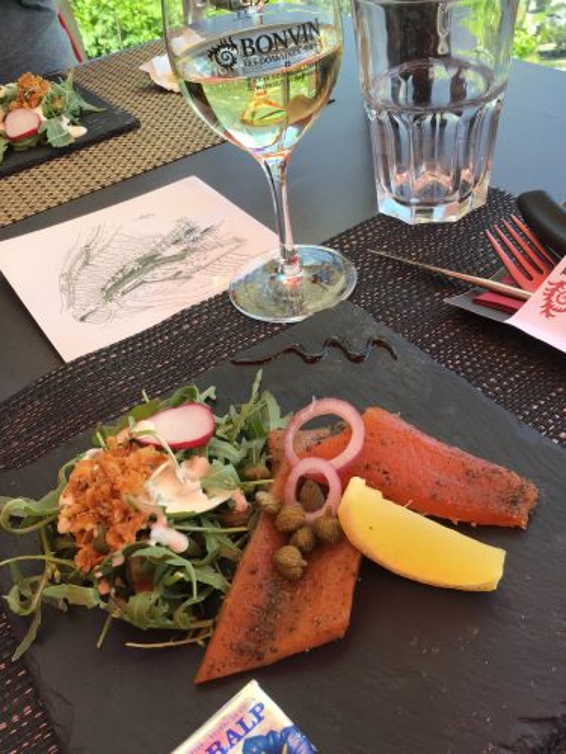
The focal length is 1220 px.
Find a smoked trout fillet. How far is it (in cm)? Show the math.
Pixel: (276, 599)
Opposite edges: (240, 671), (319, 433)
Size in pixels = sqrt((319 - 240)**2 + (671 - 433)**2) = 251 px
True size ~ 10.0 cm
Distance from the camera = focal length * true size / size in pixels = 1220 * 10.0 / 251 = 48.6 cm
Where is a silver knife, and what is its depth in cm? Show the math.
Pixel: (462, 278)
Opposite edges: (367, 249), (530, 296)
Size in pixels = sqrt((530 - 367)**2 + (296 - 249)**2) = 170 px
True size ~ 8.7 cm
Distance from the camera = focal length * true size / size in pixels = 1220 * 8.7 / 170 = 62.4 cm
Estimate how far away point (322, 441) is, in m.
0.544
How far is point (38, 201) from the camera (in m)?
0.836
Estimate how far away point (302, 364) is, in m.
0.605
